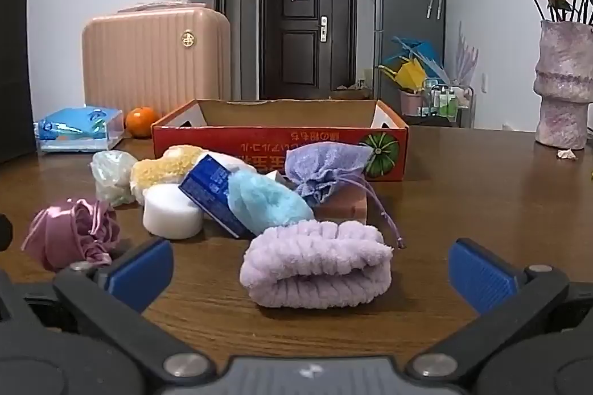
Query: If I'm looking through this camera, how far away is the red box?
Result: 51.9cm.
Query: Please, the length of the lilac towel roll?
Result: 10.1cm.
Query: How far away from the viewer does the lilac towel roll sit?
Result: 26.6cm.
